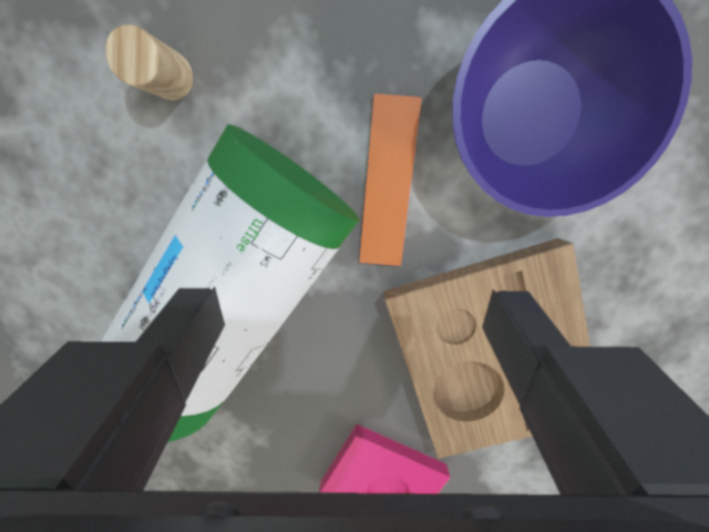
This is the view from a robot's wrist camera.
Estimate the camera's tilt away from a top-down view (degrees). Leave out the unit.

16

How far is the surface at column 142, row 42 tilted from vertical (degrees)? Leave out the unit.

90

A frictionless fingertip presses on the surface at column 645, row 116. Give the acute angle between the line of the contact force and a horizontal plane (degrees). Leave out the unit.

22

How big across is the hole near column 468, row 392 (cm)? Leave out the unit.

4.1

